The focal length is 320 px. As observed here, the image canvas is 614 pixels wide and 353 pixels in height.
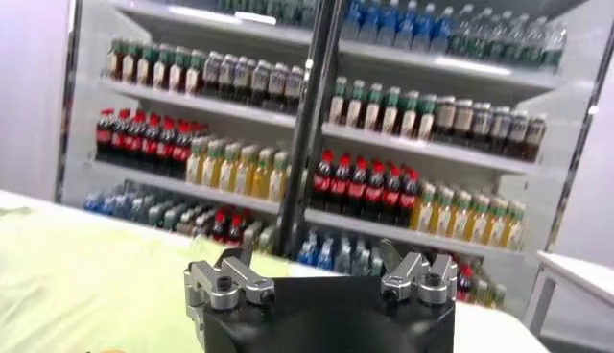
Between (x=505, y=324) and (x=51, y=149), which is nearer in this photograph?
(x=505, y=324)

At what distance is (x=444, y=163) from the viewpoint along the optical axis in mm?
1278

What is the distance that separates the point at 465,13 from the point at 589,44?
478mm

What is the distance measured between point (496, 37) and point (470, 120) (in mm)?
287

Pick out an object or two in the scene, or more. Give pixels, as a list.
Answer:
- shirt (86,277)

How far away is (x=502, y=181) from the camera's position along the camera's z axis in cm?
129.2

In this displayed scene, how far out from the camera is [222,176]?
1112 mm

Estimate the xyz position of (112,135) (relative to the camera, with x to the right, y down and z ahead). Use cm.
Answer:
(-70.7, -16.0, 112.9)

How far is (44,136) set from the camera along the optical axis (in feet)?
7.249

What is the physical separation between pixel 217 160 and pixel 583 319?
7.689ft

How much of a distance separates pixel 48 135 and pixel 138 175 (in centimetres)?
165.4

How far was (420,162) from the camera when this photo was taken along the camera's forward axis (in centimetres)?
126.9

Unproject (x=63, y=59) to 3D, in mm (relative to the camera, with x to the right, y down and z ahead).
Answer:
(-1608, -785, 2054)

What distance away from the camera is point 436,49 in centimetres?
107.6

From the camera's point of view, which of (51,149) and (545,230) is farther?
(51,149)

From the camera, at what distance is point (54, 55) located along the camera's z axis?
6.753ft

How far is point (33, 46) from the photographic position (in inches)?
81.23
